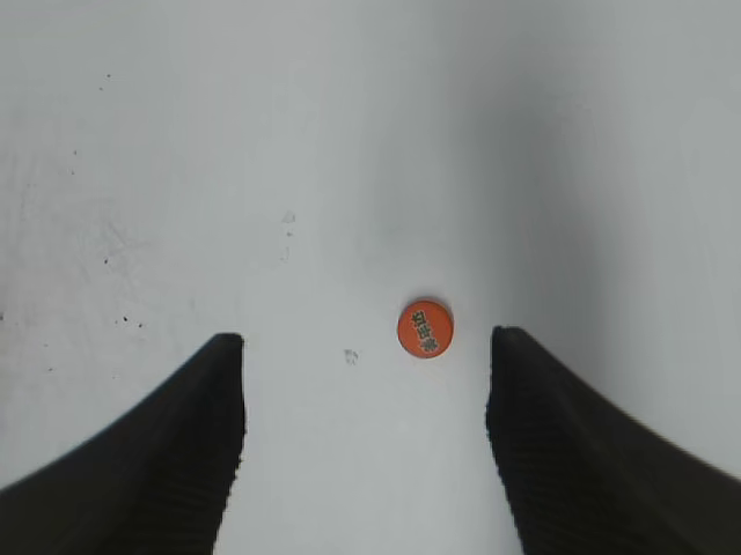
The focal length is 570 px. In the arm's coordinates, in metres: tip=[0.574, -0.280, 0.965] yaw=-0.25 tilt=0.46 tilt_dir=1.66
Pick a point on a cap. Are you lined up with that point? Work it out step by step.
Cap: at (425, 328)
Going straight down, the gripper lands at: (414, 309)
Offset right in the picture: about 0.006 m
Offset up in the picture: about -0.010 m
Picture right, in the arm's axes = (cos(yaw), sin(yaw)) = (cos(-0.25), sin(-0.25)) = (0.969, -0.247)
Picture up, in the arm's axes = (-sin(yaw), cos(yaw)) = (0.247, 0.969)
Move = offset right * picture right + offset up * picture up = 0.006 * (0.969, -0.247) + (-0.010) * (0.247, 0.969) = (0.003, -0.011) m
Goal = tip + move = (0.574, -0.280) + (0.003, -0.011) = (0.577, -0.291) m
Distance to move = sqrt(0.003^2 + (-0.011)^2) = 0.011 m
Lined up (within 0.02 m)? 0.011 < 0.02, so yes
